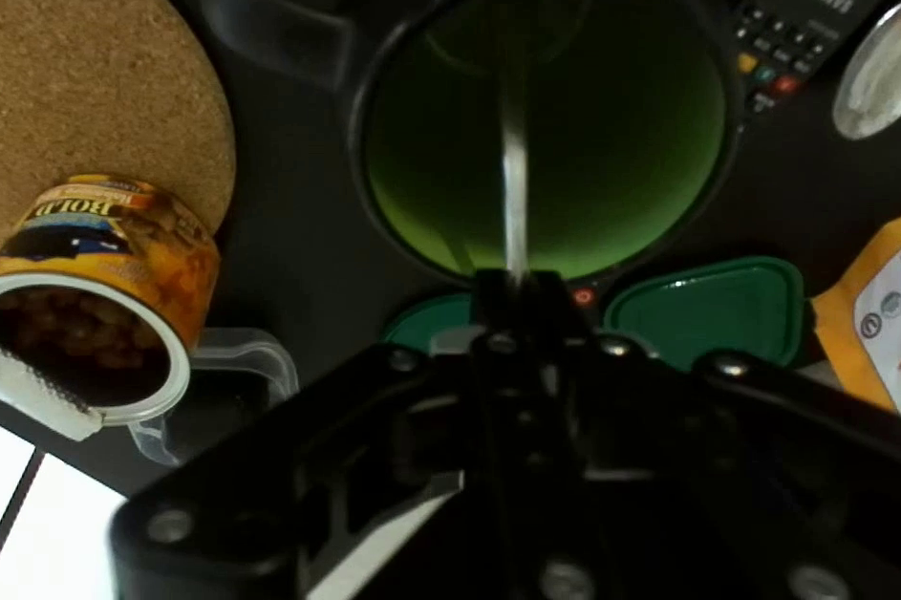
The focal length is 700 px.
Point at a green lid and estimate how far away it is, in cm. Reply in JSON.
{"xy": [726, 305], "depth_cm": 34.0}
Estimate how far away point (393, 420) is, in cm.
11.8
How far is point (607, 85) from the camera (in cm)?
20.8
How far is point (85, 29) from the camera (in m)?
0.248
